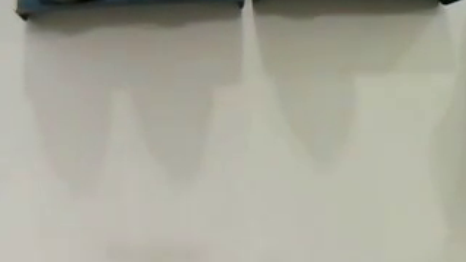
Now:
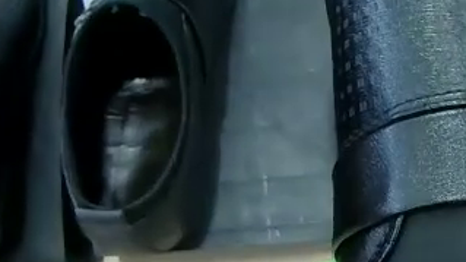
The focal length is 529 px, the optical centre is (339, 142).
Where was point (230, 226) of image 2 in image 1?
out of view
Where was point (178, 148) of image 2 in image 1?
out of view
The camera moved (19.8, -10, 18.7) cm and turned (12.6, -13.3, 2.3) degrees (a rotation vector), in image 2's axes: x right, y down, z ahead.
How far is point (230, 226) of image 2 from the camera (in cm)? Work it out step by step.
Match in image 1: out of view, so can't triangulate
Estimated depth ~ 31.2 cm
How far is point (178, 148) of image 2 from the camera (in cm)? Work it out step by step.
Match in image 1: out of view, so can't triangulate
Estimated depth ~ 24.7 cm
